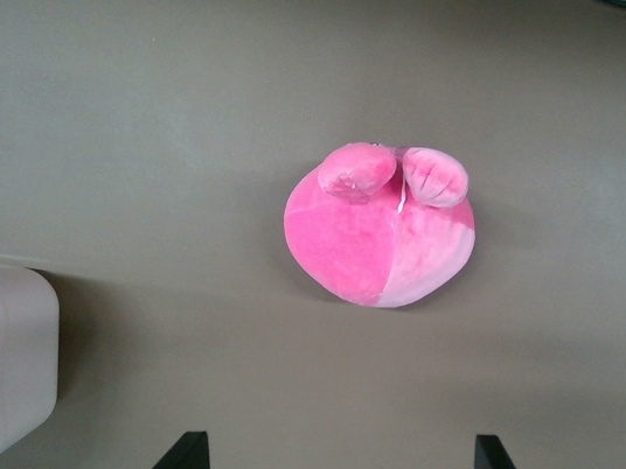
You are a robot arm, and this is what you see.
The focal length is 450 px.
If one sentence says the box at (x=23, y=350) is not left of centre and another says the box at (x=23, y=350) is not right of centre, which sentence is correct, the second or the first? The second
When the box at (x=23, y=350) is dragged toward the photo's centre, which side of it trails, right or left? Left
